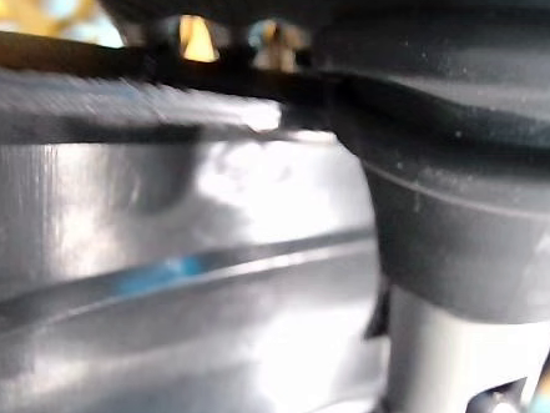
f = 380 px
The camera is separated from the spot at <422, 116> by 6.6 centimetres.
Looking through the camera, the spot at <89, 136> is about 10.0 centimetres away.
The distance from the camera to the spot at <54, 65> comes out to 8.5 centimetres.
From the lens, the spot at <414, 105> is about 6.6 centimetres away.
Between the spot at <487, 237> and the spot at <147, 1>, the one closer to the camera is the spot at <487, 237>.
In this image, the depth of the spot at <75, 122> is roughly 9.4 centimetres.
